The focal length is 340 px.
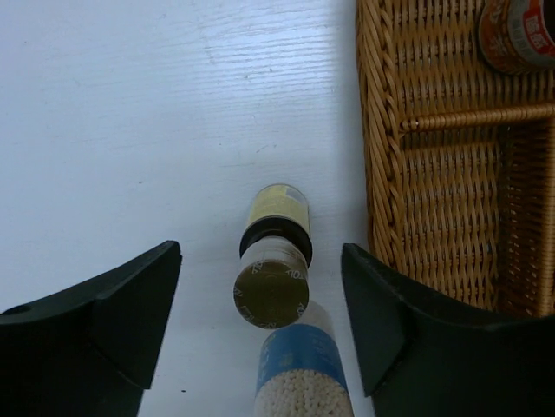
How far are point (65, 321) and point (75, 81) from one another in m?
0.248

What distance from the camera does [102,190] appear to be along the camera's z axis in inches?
10.79

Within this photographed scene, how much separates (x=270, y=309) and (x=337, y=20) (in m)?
0.213

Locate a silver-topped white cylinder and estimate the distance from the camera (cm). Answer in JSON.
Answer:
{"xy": [299, 373], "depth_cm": 19.6}

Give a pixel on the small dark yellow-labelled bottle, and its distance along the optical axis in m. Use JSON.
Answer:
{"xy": [271, 261], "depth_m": 0.122}

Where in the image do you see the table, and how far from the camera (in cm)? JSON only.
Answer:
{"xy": [131, 131], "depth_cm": 26.3}

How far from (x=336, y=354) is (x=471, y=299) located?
12.5 centimetres

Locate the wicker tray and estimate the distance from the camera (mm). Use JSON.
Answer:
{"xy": [381, 173], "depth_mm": 201}

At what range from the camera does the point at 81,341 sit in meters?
0.075

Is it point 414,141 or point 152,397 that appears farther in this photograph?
point 152,397

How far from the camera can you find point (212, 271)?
28.4 centimetres

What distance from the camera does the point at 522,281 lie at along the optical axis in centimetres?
23.4

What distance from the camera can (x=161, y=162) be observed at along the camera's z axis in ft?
0.876

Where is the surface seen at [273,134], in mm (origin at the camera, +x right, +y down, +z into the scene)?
(2, -59, 259)

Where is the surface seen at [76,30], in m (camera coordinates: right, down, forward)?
(-0.144, -0.134, 0.250)

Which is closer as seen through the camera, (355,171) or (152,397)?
(355,171)

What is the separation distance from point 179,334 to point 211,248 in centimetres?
8.5

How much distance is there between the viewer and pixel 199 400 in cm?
31.0

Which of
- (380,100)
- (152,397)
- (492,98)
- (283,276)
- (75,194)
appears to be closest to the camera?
(283,276)

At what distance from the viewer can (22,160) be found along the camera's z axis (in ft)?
0.893

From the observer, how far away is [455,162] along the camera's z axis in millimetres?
251
